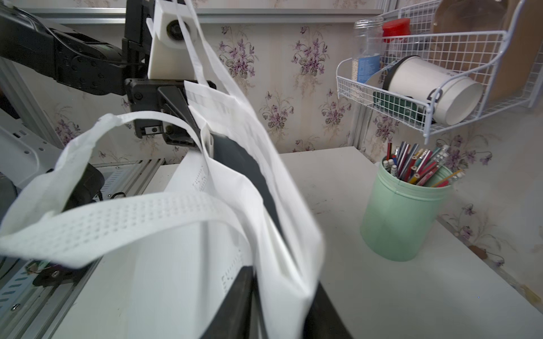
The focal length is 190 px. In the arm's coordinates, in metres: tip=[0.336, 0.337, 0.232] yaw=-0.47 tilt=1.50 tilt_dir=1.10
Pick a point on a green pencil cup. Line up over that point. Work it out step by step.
Green pencil cup: pixel (402, 208)
Going straight down, the gripper lands: below the picture
Offset right in the picture ≈ 0.201 m
Offset up in the picture ≈ 0.173 m
Picture right, in the arm's axes = (cos(yaw), sin(yaw)) = (cos(-0.47), sin(-0.47)) = (0.892, -0.453)
Picture up, in the arm's axes = (-sin(yaw), cos(yaw)) = (0.453, 0.892)
Move = offset right × picture right + offset up × picture up = 0.201 × (0.892, -0.453) + 0.173 × (0.453, 0.892) = (0.258, 0.063) m
Target = tip + move = (0.336, 0.337) + (0.258, 0.063) = (0.594, 0.400) m
Length of the move = √(0.258² + 0.063²) = 0.266 m
Lined up before moving (within 0.02 m)? 0.266 ≥ 0.02, so no
